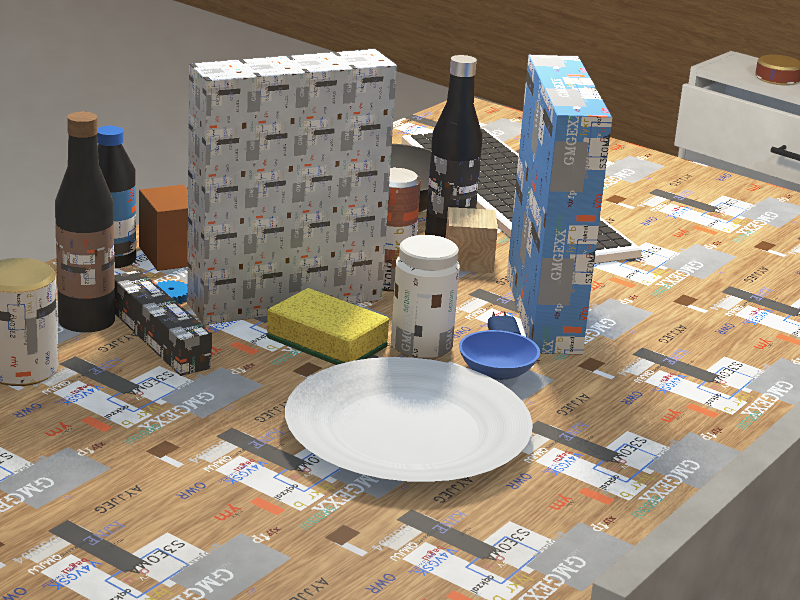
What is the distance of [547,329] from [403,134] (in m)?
0.672

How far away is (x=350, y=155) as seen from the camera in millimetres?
1787

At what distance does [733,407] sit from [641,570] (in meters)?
0.823

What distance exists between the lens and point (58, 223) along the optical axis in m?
1.726

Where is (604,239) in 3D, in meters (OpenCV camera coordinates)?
(0.249, -0.074, 2.036)

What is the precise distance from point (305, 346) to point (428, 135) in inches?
25.72

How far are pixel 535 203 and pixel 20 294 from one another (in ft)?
1.798

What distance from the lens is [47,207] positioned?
163.50 inches

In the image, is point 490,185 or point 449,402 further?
point 490,185

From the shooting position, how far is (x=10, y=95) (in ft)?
15.988

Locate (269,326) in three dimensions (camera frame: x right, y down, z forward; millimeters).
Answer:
(-139, 28, 1774)

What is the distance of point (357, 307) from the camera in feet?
5.851

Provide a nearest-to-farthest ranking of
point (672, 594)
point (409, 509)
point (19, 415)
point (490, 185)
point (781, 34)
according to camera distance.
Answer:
point (672, 594) → point (409, 509) → point (19, 415) → point (490, 185) → point (781, 34)

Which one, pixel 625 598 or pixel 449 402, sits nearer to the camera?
pixel 625 598

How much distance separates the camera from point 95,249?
173.1cm

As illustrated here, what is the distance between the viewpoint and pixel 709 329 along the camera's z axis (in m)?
1.869

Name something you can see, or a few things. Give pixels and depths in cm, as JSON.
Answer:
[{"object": "bottle", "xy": [84, 234], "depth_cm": 171.9}]

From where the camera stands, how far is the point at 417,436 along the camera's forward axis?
1.609 meters
